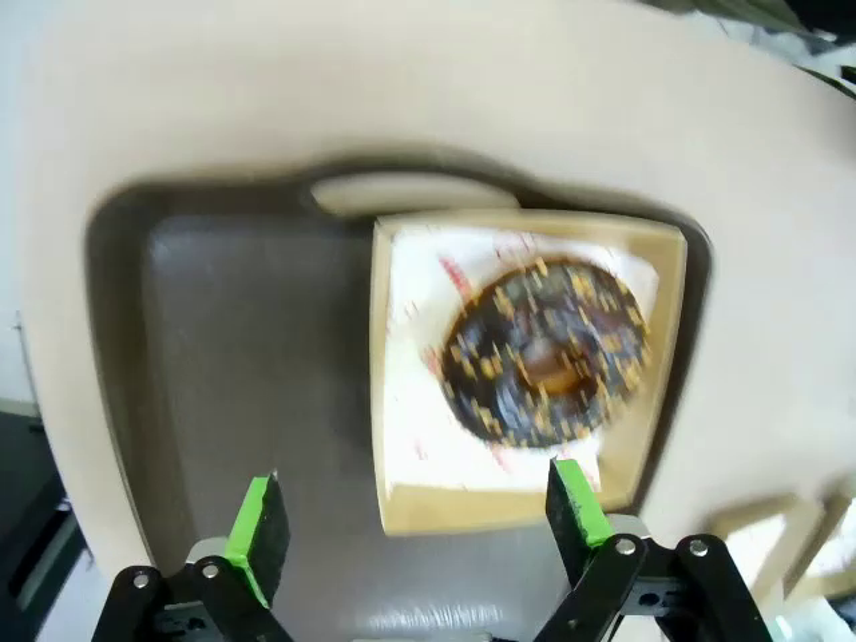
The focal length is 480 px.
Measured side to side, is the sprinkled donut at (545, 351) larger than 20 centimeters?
No
